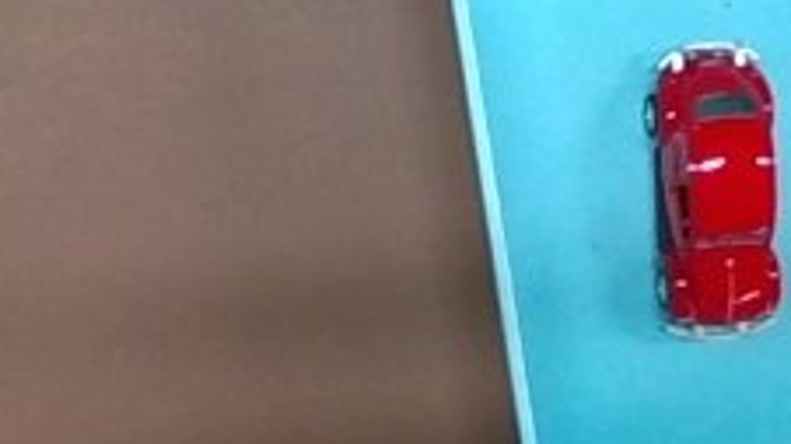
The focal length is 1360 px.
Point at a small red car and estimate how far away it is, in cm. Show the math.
Pixel: (708, 110)
Edges: (705, 46), (719, 332)
Size in the image = sqrt((719 - 705)^2 + (332 - 46)^2) = 286 px
Physical size: about 11.1 cm
Distance = focal length * physical size / size in the image = 1360 * 11.1 / 286 = 52.8 cm
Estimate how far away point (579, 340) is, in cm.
55.7
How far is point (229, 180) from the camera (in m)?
0.551
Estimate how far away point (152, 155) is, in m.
0.550
